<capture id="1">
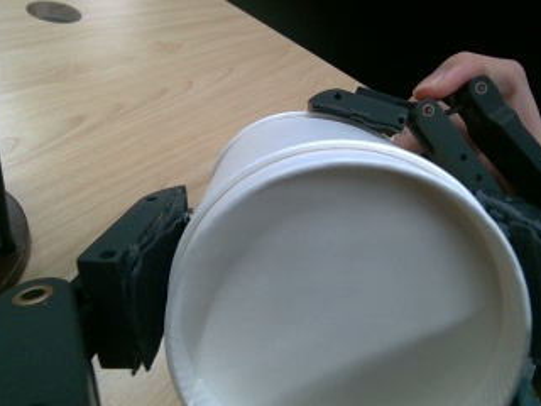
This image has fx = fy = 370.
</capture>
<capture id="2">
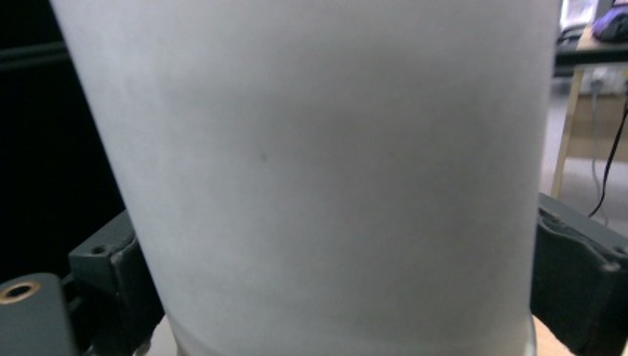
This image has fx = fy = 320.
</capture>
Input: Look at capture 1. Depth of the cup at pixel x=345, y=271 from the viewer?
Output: Somewhere near 7.7 cm.
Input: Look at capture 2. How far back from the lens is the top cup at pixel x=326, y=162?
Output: That's 4.1 cm.
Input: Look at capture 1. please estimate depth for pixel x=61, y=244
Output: Pixel x=61, y=244 sits about 21.9 cm away.
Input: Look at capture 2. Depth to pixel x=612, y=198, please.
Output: Approximately 151.4 cm.
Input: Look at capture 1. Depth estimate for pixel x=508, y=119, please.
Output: Roughly 14.3 cm.
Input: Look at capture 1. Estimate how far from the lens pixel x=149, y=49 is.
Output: Looks like 39.9 cm.
